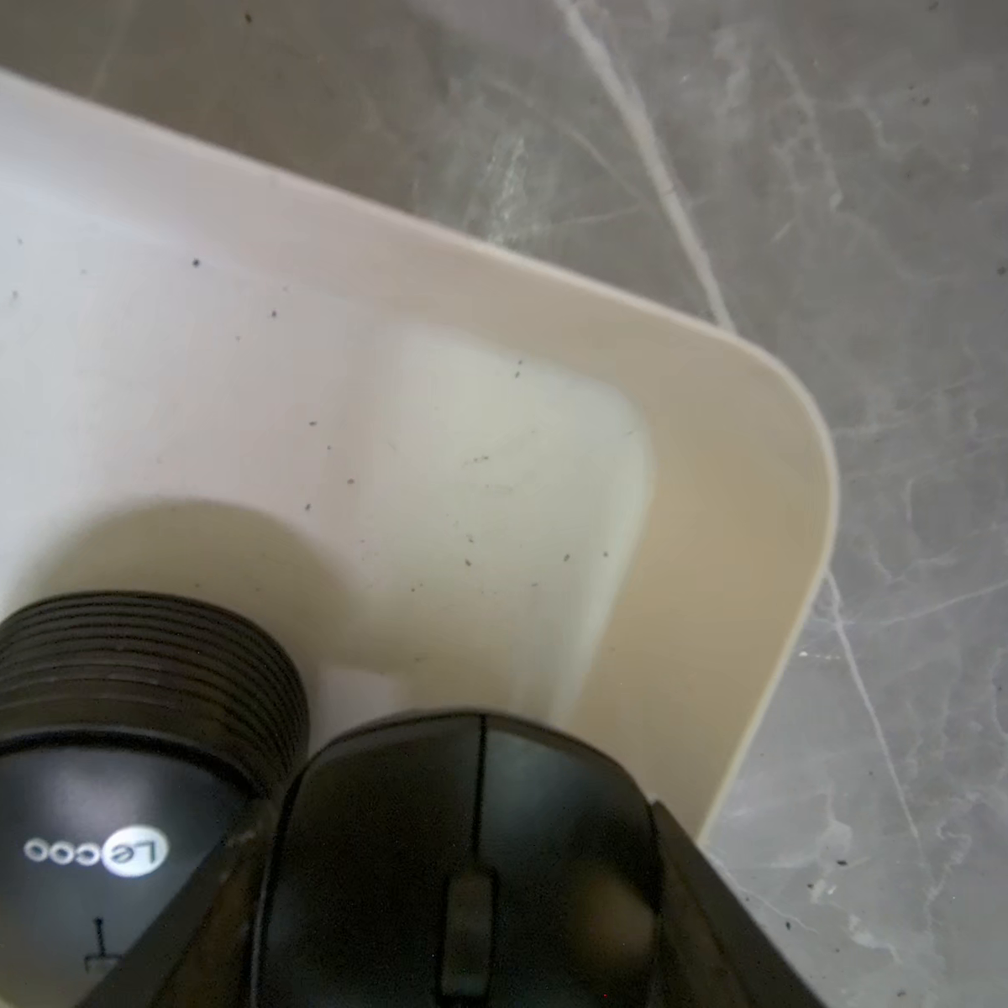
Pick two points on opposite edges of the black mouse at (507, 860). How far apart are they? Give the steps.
Real size ≈ 5.4 cm
Edge pixels: (270, 860), (660, 860)
Size in pixels = 660 − 270 = 390 px
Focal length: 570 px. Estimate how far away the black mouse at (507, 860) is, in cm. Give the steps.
Depth = focal length × real size ÷ size in pixels = 570 × 5.4 ÷ 390 = 7.9 cm
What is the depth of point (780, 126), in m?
0.108
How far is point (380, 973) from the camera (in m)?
0.071
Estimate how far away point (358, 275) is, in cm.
10.4
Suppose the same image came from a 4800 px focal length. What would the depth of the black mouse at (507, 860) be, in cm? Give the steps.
Depth = focal length × real size ÷ size in pixels = 4800 × 5.4 ÷ 390 = 66.5 cm
